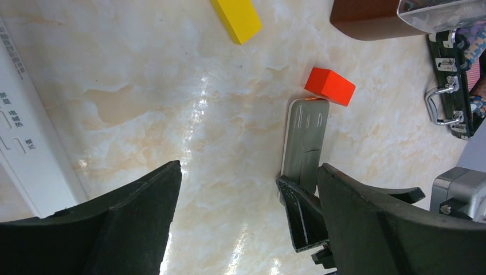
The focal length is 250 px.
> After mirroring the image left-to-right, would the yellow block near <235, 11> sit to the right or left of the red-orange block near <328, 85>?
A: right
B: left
A
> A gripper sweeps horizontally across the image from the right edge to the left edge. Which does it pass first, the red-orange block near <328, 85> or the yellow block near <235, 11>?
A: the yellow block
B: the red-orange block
B
